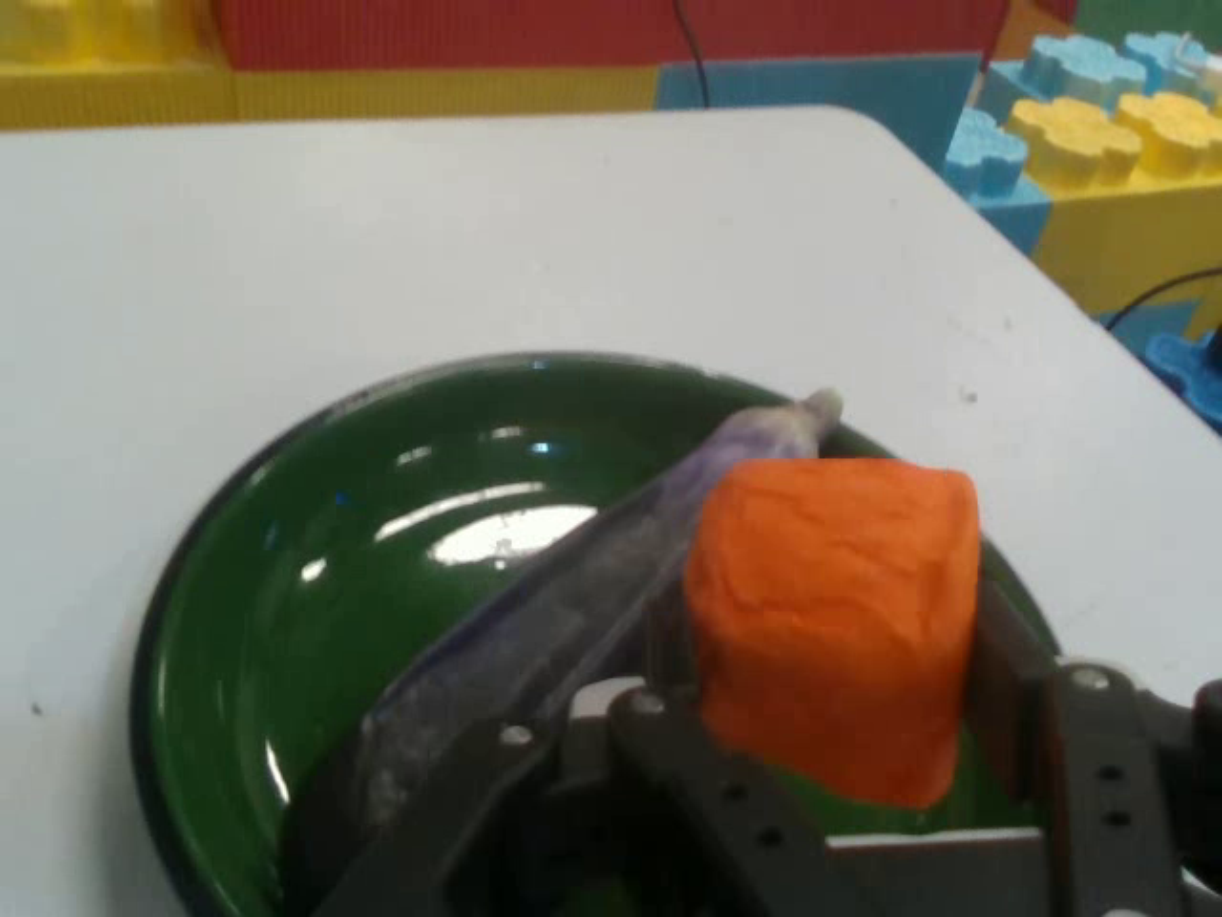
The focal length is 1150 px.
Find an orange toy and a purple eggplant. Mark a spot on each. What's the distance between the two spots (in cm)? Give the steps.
Orange toy: at (837, 619), depth ≈ 16.3 cm
Purple eggplant: at (554, 612), depth ≈ 27.0 cm
Difference in the image plane ≈ 4.7 cm
Depth difference = 27.0 − 16.3 = 10.7 cm
Total distance = √(difference in the image plane² + depth difference²) = √(4.7² + 10.7²) = 11.7 cm
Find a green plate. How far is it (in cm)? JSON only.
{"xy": [210, 631], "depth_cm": 27.6}
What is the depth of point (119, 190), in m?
0.453
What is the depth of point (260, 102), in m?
0.769
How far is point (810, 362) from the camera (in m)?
0.438
